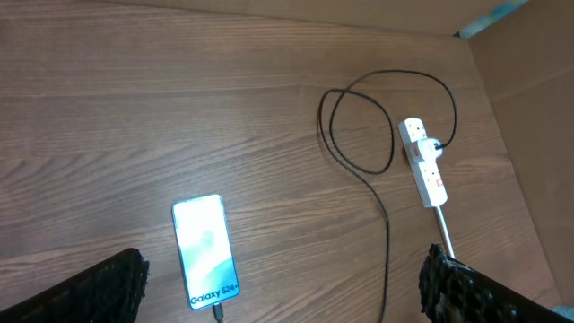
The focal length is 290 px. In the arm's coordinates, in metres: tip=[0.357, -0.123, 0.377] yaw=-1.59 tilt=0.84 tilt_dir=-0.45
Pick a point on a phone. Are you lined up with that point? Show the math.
Phone: at (206, 255)
Going straight down, the gripper lands at: (175, 251)
Error right in the image ≈ 0.045 m
Error up in the image ≈ -0.005 m
Image right, in the arm's axes = (cos(yaw), sin(yaw)) = (cos(-1.59), sin(-1.59)) = (-0.019, -1.000)
Image up, in the arm's axes = (-sin(yaw), cos(yaw)) = (1.000, -0.019)
Move = error right · image right + error up · image up = 0.045 · (-0.019, -1.000) + (-0.005) · (1.000, -0.019) = (-0.006, -0.045) m
New position = tip + move = (0.357, -0.123) + (-0.006, -0.045) = (0.351, -0.168) m
Distance to move = √((-0.006)² + (-0.045)²) = 0.045 m
Lined up (within 0.02 m)? 0.045 ≥ 0.02, so no
